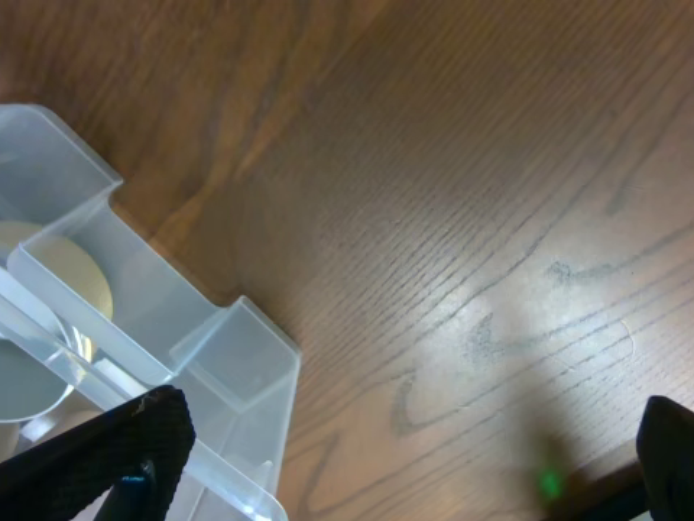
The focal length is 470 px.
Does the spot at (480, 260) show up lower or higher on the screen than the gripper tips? higher
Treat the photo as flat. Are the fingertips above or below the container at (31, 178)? below
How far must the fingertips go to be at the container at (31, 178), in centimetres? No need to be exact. 31 cm
